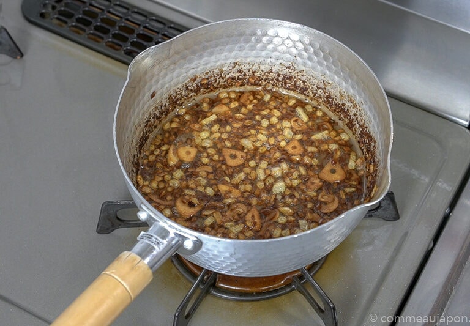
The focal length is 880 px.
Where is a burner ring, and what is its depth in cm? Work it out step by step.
Location: (246, 284)
Opposite edges: (179, 270), (312, 275)
Size in the image = sqrt((312 - 179)**2 + (275 - 270)**2) = 133 px
True size ~ 9.5 cm
Depth = focal length * true size / size in the image = 880 * 9.5 / 133 = 62.9 cm
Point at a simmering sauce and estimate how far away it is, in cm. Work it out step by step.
Location: (250, 165)
Opposite edges: (140, 163), (362, 167)
Size in the image = sqrt((362 - 140)**2 + (167 - 163)**2) = 222 px
True size ~ 16.7 cm
Depth = focal length * true size / size in the image = 880 * 16.7 / 222 = 66.2 cm
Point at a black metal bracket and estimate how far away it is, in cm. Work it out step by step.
Location: (116, 218)
Opposite edges: (98, 219), (135, 214)
Size in the image = sqrt((135 - 98)**2 + (219 - 214)**2) = 37 px
True size ~ 2.8 cm
Depth = focal length * true size / size in the image = 880 * 2.8 / 37 = 66.6 cm
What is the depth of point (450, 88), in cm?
74.5
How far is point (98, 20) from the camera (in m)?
0.77
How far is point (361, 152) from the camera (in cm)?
67.8
